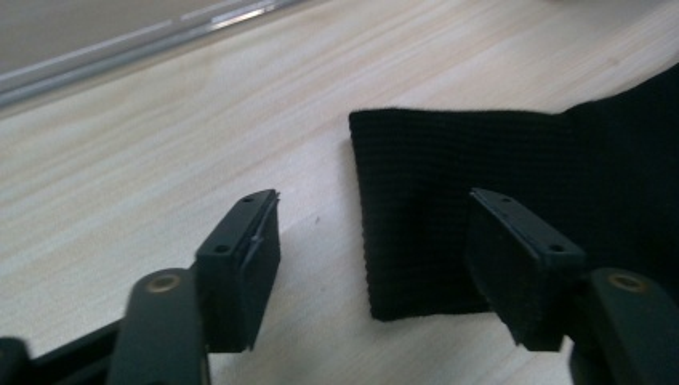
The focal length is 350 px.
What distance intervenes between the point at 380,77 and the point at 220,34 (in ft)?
0.240

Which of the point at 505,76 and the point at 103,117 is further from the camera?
the point at 505,76

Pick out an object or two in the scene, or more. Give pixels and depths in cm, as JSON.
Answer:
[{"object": "sock", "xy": [425, 202], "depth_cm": 11.6}]

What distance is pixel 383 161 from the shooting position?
11.8cm

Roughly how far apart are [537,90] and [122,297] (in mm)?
191

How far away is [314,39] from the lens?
159mm

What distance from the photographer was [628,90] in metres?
0.171

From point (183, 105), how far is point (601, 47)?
0.209m

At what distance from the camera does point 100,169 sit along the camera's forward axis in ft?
0.406

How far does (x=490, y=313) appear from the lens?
11.4 cm

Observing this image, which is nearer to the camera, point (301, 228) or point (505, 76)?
point (301, 228)

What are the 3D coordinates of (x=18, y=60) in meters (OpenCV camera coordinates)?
(-0.125, -0.052, 0.135)

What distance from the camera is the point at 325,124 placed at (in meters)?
0.143

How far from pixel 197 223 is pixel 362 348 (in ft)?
0.232

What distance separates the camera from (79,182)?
12.1 centimetres

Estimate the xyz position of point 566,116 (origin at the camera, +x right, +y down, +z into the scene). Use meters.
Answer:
(0.105, -0.035, 0.160)

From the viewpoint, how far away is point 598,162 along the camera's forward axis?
147 millimetres

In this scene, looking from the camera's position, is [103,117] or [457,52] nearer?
[103,117]
